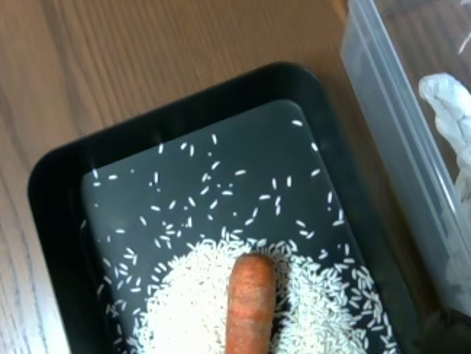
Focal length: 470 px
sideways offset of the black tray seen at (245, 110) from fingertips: 33 millimetres to the right
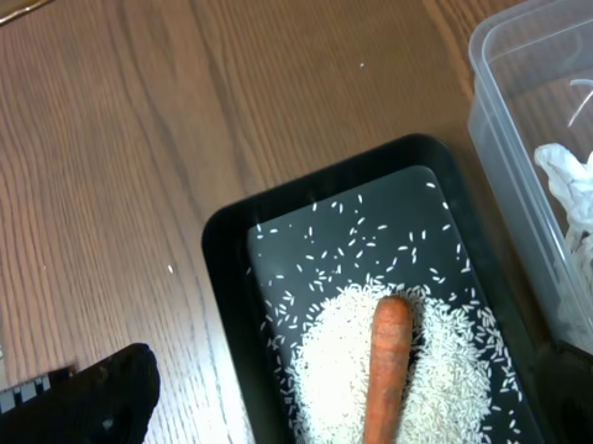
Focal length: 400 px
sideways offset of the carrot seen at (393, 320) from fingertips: 34 millimetres to the right
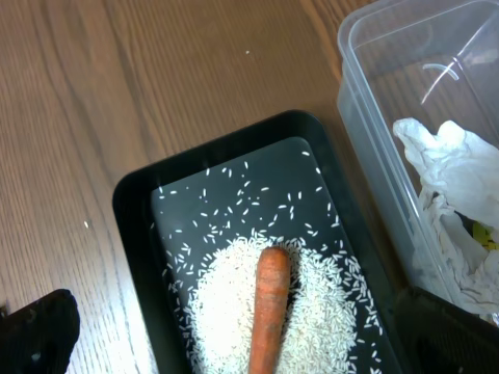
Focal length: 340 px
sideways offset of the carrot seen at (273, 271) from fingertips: 32 millimetres to the right
